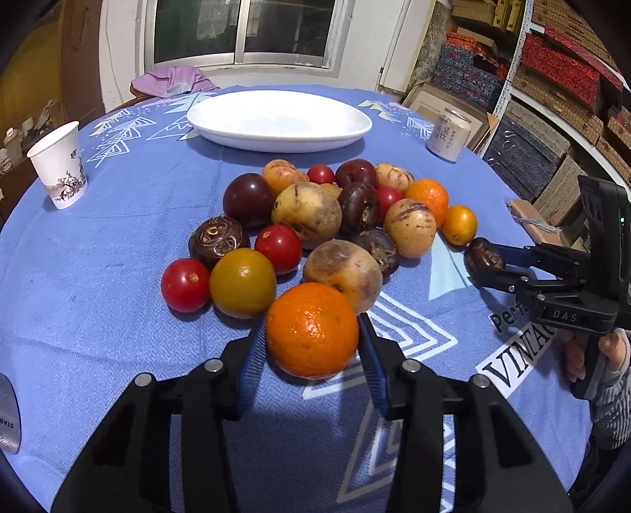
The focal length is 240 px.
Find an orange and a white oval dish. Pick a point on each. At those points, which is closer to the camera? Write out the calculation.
Orange: at (312, 328), depth ≈ 9.5 cm
White oval dish: at (261, 120), depth ≈ 31.6 cm
Depths: 9.5 < 31.6
Closer: orange
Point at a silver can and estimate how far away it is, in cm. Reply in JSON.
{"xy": [452, 129], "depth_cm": 31.4}
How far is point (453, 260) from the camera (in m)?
0.193
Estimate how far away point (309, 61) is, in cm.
112.1
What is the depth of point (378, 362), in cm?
8.1
